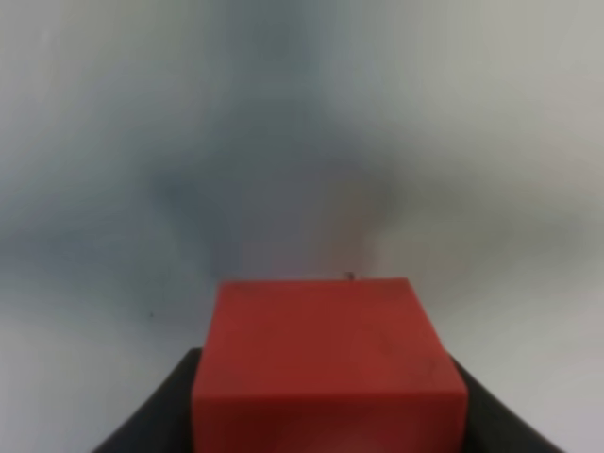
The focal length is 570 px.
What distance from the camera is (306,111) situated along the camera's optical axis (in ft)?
0.46

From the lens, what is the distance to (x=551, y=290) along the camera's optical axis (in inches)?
6.31

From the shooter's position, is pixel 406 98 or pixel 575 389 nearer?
pixel 406 98

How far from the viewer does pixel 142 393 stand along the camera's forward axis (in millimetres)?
170

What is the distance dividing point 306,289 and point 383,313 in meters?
0.02

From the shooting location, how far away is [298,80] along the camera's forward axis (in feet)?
0.45

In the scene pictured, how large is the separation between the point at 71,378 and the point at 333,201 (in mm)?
93

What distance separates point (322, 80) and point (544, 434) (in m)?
0.13

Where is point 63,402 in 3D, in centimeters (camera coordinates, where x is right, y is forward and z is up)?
(-7.0, 17.1, -5.3)

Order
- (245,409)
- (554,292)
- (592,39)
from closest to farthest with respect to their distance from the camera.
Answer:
(245,409), (592,39), (554,292)

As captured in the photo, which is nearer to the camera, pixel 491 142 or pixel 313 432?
pixel 313 432

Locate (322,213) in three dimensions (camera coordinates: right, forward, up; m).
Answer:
(0.006, 0.151, 0.003)

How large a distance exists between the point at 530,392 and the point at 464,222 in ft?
0.20

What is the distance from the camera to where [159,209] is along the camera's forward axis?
150 mm

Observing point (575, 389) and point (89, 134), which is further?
point (575, 389)

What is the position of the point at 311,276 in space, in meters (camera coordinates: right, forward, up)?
(0.003, 0.158, -0.015)

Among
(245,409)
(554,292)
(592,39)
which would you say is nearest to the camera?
(245,409)

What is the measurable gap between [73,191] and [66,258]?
1.9cm

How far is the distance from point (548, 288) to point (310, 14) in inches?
3.83

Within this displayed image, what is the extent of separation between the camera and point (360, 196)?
149mm

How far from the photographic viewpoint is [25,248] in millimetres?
153

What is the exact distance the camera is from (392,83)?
13.9 centimetres

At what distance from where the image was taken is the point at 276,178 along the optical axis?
14.7cm
